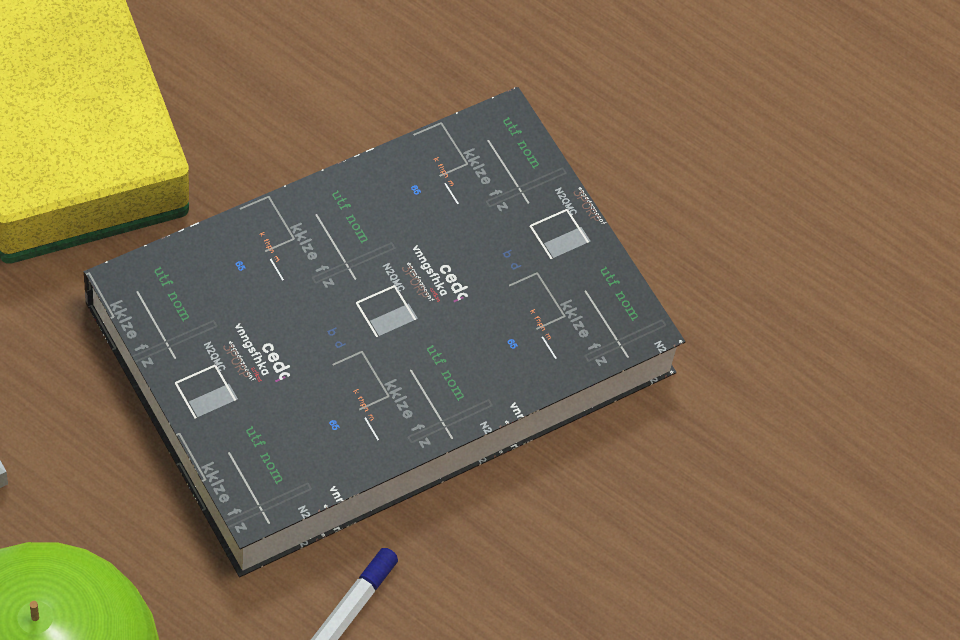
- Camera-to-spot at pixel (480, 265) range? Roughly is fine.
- Roughly 107 cm
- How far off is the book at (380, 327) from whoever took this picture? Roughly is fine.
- Roughly 105 cm
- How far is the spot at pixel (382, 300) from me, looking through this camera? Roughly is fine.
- Roughly 105 cm
